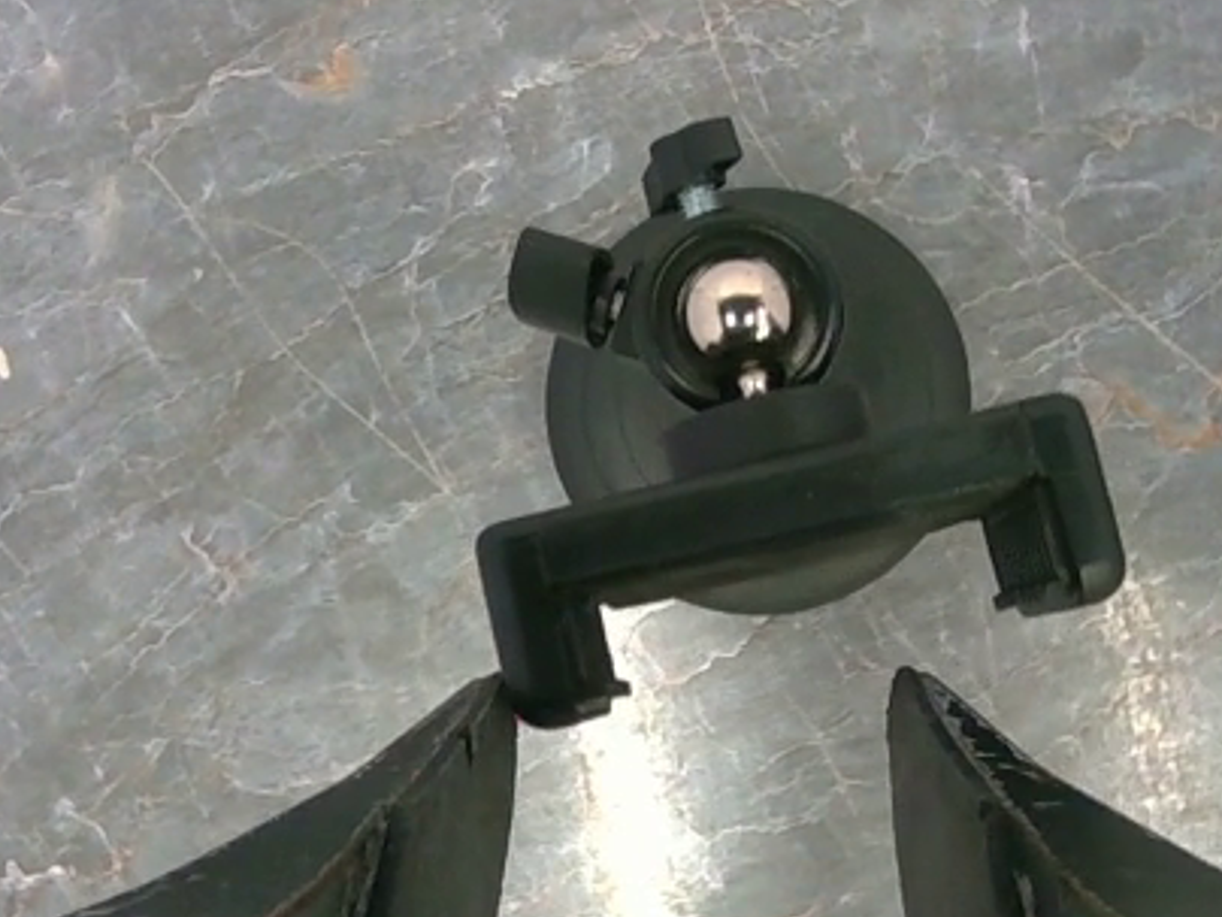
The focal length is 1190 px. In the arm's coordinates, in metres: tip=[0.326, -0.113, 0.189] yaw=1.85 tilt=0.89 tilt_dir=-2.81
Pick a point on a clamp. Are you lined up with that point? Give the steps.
Clamp: pixel (797, 525)
Spot straight below the gripper: (758, 620)
Gap right in the picture ≈ 0.012 m
Gap up in the picture ≈ 0.021 m
Picture right, in the arm's axes = (cos(yaw), sin(yaw)) = (cos(1.85), sin(1.85)) = (-0.276, 0.961)
Picture up, in the arm's axes = (-sin(yaw), cos(yaw)) = (-0.961, -0.276)
Move = gap right × picture right + gap up × picture up = 0.012 × (-0.276, 0.961) + 0.021 × (-0.961, -0.276) = (-0.023, 0.006) m
Goal = tip + move = (0.326, -0.113) + (-0.023, 0.006) = (0.303, -0.107) m
Length of the move = √((-0.023)² + 0.006²) = 0.024 m
Lined up (within 0.02 m)? 0.024 ≥ 0.02, so no
